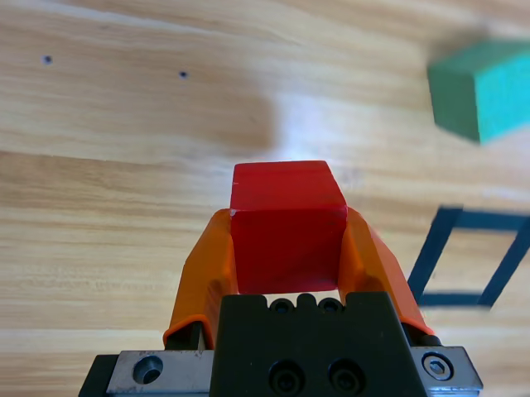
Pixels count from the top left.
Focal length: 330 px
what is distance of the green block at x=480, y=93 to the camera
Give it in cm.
16.1

